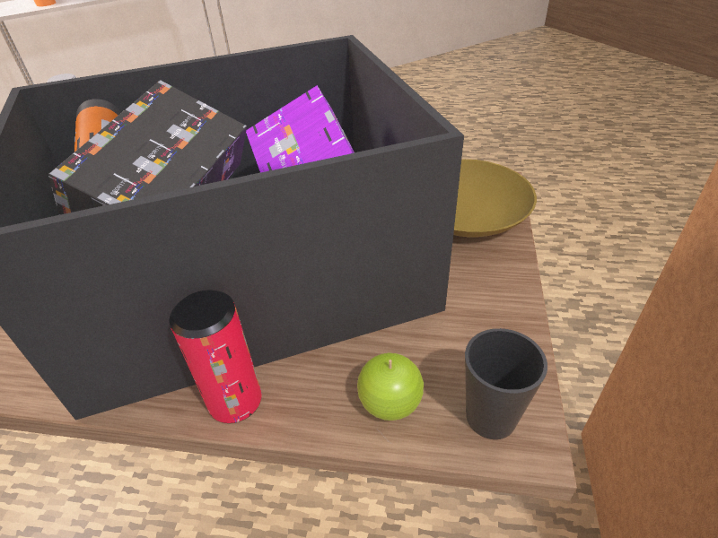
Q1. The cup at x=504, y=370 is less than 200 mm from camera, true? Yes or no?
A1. No.

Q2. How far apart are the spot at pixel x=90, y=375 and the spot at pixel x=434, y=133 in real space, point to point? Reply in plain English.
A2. Roughly 388 mm in a straight line.

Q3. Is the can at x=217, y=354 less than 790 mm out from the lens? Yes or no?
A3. Yes.

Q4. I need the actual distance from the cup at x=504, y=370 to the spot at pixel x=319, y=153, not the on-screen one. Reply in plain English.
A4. Estimated: 281 mm.

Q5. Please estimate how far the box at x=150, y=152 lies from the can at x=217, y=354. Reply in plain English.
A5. About 191 mm.

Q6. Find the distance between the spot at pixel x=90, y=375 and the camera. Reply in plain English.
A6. 455 mm.

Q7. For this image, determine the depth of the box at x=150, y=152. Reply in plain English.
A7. Approximately 441 mm.

